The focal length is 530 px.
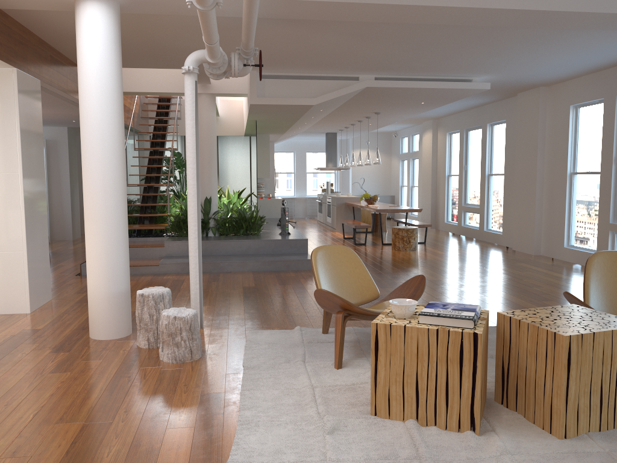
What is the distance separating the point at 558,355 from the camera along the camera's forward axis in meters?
2.56

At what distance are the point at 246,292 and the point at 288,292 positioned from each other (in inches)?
18.7

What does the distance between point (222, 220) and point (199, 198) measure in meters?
3.95

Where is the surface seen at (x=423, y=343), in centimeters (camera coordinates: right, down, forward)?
(58, 56, 268)

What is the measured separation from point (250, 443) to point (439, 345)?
1.03 meters

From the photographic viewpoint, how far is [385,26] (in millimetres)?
5096

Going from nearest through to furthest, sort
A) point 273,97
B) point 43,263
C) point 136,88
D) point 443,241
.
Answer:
point 43,263
point 273,97
point 136,88
point 443,241

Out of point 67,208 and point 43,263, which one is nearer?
point 43,263

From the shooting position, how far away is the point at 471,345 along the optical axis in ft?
8.49

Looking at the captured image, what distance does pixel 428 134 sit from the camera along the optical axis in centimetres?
1345

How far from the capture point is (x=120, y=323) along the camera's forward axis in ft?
14.0

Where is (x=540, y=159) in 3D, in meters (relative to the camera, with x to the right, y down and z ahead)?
(3.74, -1.16, 8.63)

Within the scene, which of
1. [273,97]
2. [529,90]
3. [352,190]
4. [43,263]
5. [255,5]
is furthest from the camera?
[352,190]

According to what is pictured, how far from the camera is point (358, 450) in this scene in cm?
249

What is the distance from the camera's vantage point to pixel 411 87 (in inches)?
295

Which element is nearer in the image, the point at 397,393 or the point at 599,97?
the point at 397,393

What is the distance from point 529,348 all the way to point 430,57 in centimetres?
457

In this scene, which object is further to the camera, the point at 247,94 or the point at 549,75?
the point at 247,94

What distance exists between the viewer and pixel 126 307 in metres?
4.31

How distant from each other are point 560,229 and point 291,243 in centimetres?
416

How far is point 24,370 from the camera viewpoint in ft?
11.7

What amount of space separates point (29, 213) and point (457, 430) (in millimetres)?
4348

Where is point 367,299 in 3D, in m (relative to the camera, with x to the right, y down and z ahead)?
(0.45, 0.52, 4.14)
